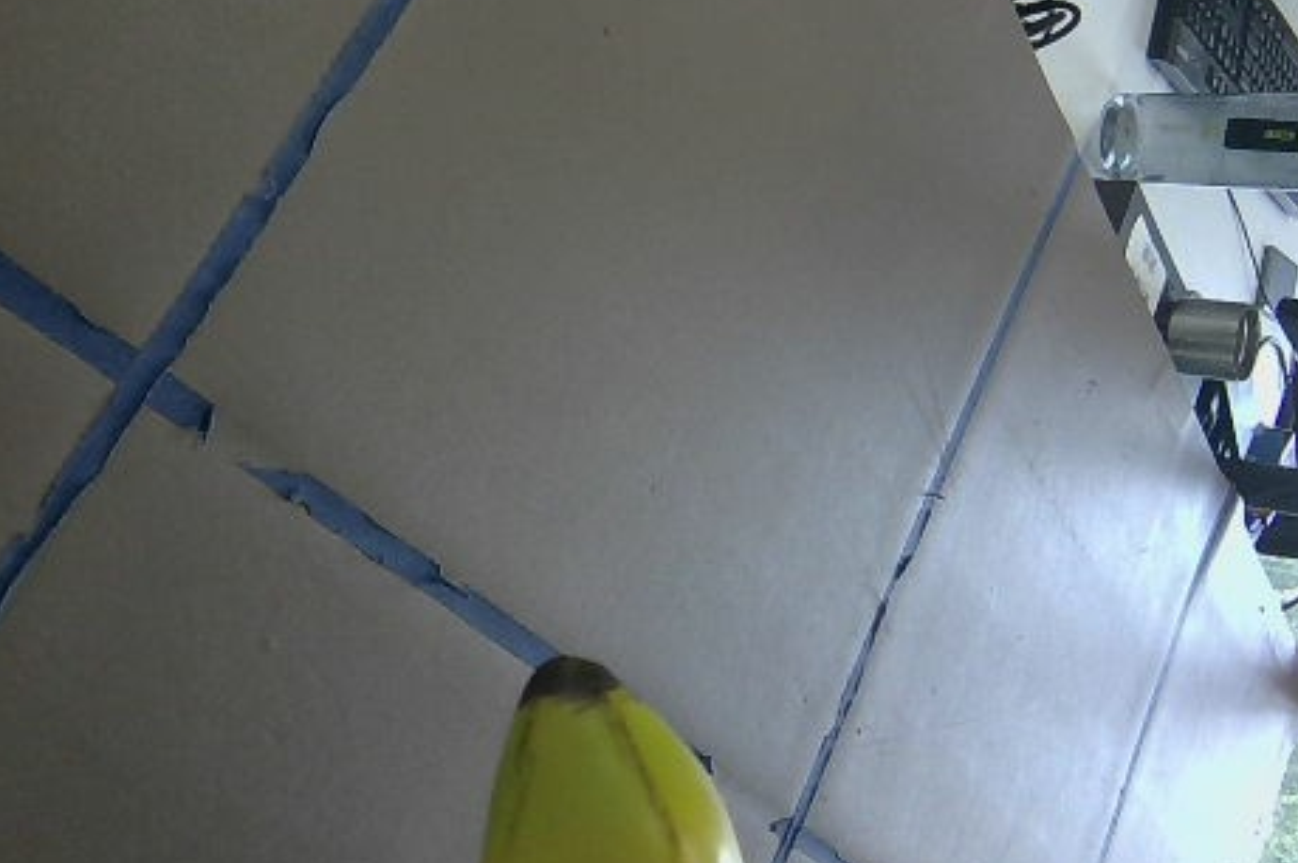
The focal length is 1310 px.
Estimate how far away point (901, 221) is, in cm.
60.5
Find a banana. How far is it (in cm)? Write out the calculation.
Position in the image: (613, 858)
Endpoints: (489, 824), (729, 824)
Apparent size = 729 − 489 = 240 px
Actual size ≈ 2.9 cm
Distance = focal length × actual size ÷ apparent size = 1310 × 2.9 ÷ 240 = 15.8 cm
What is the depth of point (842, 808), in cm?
62.6
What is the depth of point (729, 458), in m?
0.528
